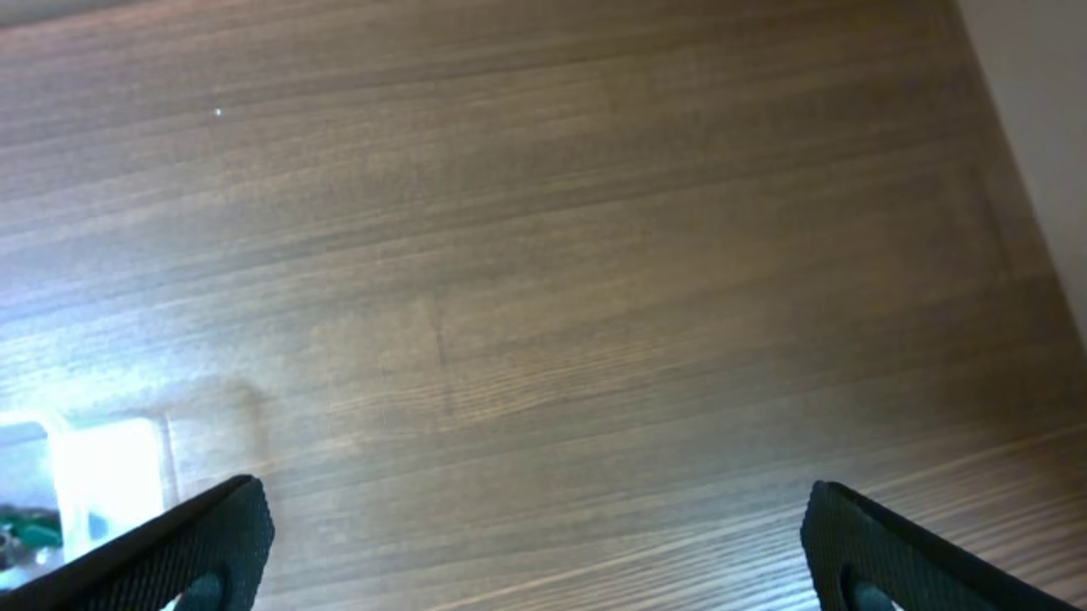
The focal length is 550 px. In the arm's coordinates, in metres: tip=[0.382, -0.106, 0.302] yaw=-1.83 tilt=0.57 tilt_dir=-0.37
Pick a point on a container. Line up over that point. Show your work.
Container: pixel (94, 476)
Spot straight below the gripper: (508, 408)
Offset right in the image ~ -0.295 m
Offset up in the image ~ -0.050 m
Image right, in the arm's axes = (cos(yaw), sin(yaw)) = (cos(-1.83), sin(-1.83)) = (-0.256, -0.967)
Image up, in the arm's axes = (-sin(yaw), cos(yaw)) = (0.967, -0.256)
Move = offset right * image right + offset up * image up = -0.295 * (-0.256, -0.967) + (-0.050) * (0.967, -0.256) = (0.027, 0.298) m
Goal = tip + move = (0.382, -0.106) + (0.027, 0.298) = (0.409, 0.192) m
Distance to move = sqrt(0.027**2 + 0.298**2) = 0.299 m
Lined up before moving (within 0.02 m)? 0.299 >= 0.02, so no
